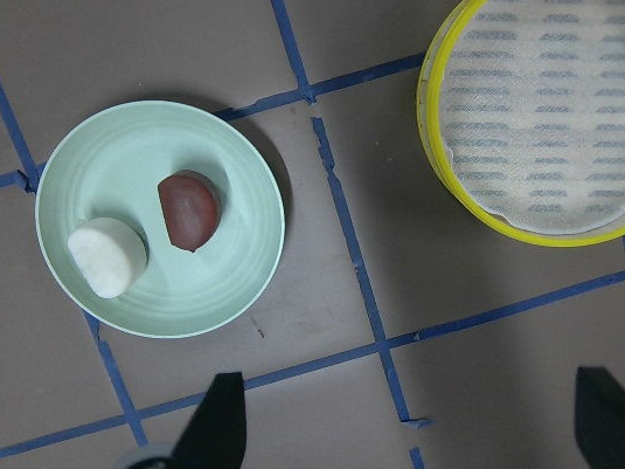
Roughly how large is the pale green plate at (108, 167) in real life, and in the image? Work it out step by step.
Actual size ≈ 19.9 cm
Edges: (71, 131), (246, 306)
Size in pixels = √((246 − 71)² + (306 − 131)²) = 247 px
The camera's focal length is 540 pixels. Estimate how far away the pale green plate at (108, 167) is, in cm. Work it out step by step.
Distance from the camera = focal length × actual size ÷ size in pixels = 540 × 19.9 ÷ 247 = 43.5 cm
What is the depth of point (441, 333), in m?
0.502
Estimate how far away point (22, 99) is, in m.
0.445
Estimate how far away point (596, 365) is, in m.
0.515
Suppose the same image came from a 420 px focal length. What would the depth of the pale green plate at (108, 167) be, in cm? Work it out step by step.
Distance from the camera = focal length × actual size ÷ size in pixels = 420 × 19.9 ÷ 247 = 33.8 cm
